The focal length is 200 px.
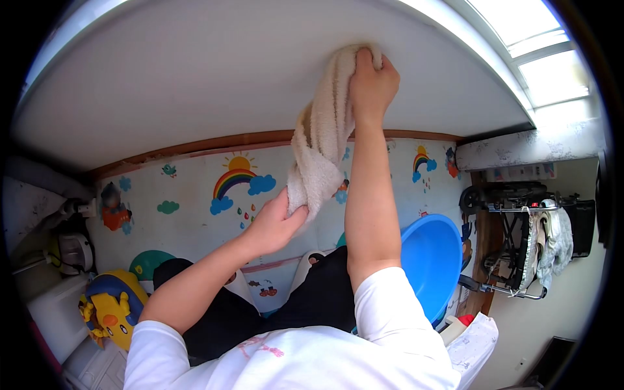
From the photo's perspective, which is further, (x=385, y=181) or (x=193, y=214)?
(x=193, y=214)

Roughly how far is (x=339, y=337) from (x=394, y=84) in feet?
1.137

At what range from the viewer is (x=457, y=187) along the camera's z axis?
969 millimetres

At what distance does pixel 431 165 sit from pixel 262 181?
0.848 meters

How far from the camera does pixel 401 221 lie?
0.830 metres

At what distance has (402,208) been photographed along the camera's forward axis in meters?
0.830

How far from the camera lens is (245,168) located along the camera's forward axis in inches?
24.97

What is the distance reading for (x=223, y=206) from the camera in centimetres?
60.6

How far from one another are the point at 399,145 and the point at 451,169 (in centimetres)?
46.7

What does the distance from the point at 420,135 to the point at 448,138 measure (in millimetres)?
241

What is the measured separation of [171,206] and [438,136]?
1.218 m

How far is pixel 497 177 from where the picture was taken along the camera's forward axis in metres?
1.020

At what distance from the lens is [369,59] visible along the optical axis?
0.210 meters

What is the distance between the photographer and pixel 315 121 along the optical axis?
0.923 ft

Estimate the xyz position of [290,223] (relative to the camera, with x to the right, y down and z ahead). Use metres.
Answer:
(-0.026, 0.036, 0.276)

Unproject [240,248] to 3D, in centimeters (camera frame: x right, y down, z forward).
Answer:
(-9.3, 6.9, 25.5)

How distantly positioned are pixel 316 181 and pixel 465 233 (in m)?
1.277

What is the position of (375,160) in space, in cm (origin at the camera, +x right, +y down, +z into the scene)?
(8.9, -4.9, 25.1)

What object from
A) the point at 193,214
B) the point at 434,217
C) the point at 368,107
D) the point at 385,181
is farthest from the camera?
the point at 434,217

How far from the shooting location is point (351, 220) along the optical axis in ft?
0.968

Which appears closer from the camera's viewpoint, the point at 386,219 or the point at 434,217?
the point at 386,219

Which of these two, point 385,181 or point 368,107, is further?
point 385,181

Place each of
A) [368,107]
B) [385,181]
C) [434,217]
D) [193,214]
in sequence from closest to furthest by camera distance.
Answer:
[368,107]
[385,181]
[193,214]
[434,217]
